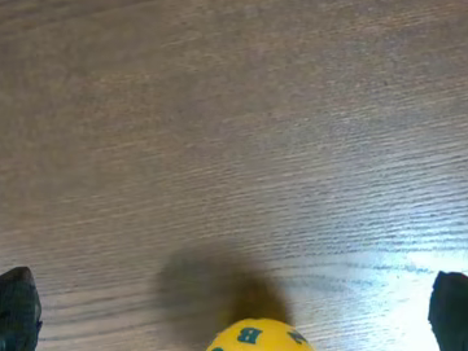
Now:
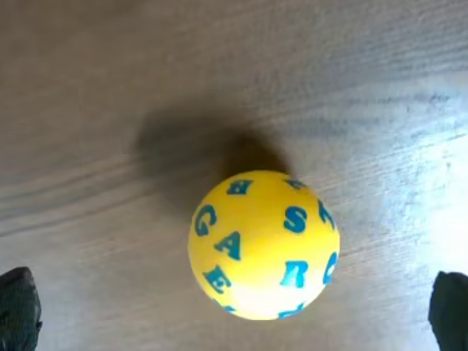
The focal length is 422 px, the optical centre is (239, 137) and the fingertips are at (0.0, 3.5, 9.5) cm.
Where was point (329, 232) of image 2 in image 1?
out of view
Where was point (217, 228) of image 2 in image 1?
out of view
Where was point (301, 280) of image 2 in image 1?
out of view
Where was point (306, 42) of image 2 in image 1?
[318, 211]
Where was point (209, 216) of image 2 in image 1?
out of view
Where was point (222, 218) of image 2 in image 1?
out of view
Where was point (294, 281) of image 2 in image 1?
out of view
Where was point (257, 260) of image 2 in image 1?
out of view
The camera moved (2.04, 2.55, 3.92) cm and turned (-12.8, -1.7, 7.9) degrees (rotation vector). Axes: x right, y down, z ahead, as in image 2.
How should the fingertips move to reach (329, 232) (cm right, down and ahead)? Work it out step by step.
Match in image 1: out of view, so can't triangulate
Depth ≈ 17.3 cm
Right of the camera = (x - centre x) * depth / focal length = (329 - 239) * 17.3 / 422 = 3.7 cm
Down from the camera = (y - centre y) * depth / focal length = (232 - 137) * 17.3 / 422 = 3.9 cm
From the fingertips = (right, down, depth) - fingertips = (3.7, 3.9, 17.3) - (0.0, 3.5, 9.5) = (3.7, 0.4, 7.8) cm
Would the fingertips close on that exact spot? no
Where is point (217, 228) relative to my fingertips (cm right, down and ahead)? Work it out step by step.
Match in image 1: out of view, so can't triangulate
Depth ≈ 16.8 cm
Right of the camera = (x - centre x) * depth / focal length = (217 - 239) * 16.8 / 422 = -0.9 cm
Down from the camera = (y - centre y) * depth / focal length = (228 - 137) * 16.8 / 422 = 3.6 cm
From the fingertips = (right, down, depth) - fingertips = (-0.9, 3.6, 16.8) - (0.0, 3.5, 9.5) = (-0.9, 0.1, 7.3) cm
Would the fingertips close on that exact spot? no
